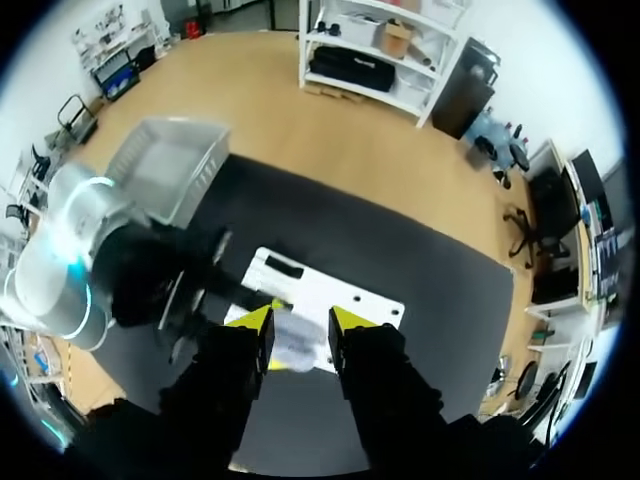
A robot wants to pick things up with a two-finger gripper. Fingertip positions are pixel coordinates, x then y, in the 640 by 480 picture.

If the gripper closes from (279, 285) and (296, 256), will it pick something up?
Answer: Yes

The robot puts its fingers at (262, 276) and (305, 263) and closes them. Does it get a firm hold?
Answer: No

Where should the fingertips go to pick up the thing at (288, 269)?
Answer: [[279, 279], [288, 258]]

